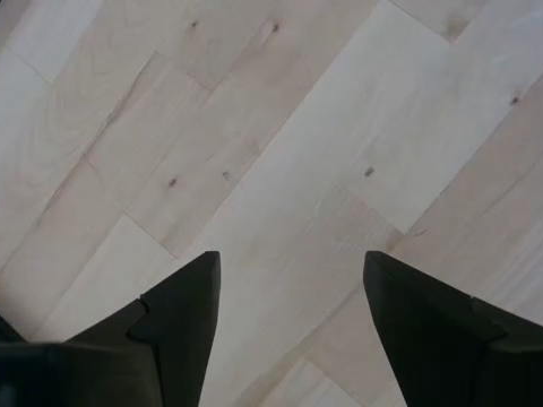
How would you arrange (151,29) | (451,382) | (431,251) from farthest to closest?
1. (151,29)
2. (431,251)
3. (451,382)

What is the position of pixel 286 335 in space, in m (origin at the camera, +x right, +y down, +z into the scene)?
(0.009, 0.078, 0.216)

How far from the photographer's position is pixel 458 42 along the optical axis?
0.668 ft

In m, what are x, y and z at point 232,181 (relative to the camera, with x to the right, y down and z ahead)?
(-0.024, -0.013, 0.221)

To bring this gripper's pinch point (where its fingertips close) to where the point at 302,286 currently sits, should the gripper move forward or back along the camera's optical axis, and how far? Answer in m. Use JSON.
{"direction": "forward", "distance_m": 0.105}

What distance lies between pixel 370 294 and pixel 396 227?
0.11m

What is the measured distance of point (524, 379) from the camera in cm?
5.2

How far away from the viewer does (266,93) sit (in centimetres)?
21.9

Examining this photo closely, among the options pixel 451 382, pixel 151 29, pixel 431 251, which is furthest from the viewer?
pixel 151 29

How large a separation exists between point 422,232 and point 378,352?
7.3cm

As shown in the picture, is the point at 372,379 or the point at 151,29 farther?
the point at 151,29

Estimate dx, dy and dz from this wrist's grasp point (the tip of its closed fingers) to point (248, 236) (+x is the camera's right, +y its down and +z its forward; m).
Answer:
(-0.021, 0.000, 0.110)

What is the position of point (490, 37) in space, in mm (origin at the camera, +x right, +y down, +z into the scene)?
(119, -90, 202)

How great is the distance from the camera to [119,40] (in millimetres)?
232

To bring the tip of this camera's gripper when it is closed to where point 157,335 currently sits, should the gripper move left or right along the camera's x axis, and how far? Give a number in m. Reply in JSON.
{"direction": "left", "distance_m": 0.026}

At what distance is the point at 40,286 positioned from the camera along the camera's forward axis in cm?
24.0

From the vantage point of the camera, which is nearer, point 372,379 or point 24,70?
point 372,379

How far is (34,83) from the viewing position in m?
0.24

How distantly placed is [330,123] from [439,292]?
150mm

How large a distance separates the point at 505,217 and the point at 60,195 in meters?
0.27

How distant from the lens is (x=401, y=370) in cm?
8.6

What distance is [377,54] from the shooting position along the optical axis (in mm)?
210

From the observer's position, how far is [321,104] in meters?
0.21

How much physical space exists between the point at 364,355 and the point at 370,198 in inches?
3.55

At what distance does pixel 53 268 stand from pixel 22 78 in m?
0.13

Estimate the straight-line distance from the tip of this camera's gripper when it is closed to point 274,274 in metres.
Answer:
0.11
